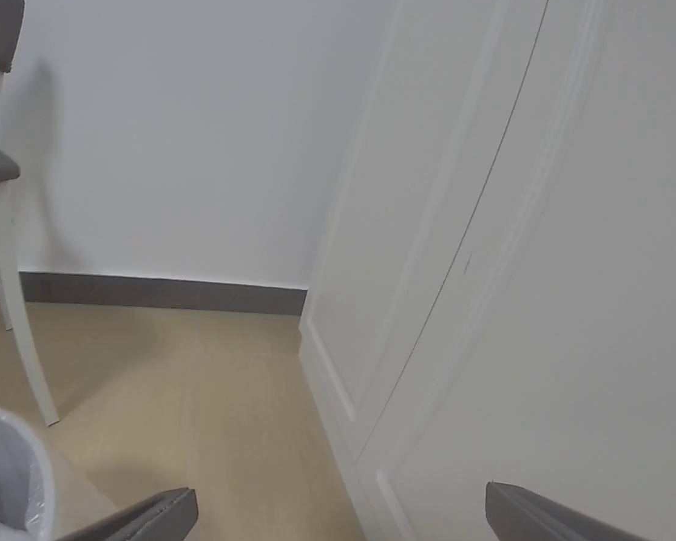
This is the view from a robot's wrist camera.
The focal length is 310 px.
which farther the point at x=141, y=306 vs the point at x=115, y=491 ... point at x=141, y=306
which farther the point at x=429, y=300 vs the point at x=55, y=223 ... point at x=55, y=223
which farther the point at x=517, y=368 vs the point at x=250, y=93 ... point at x=250, y=93
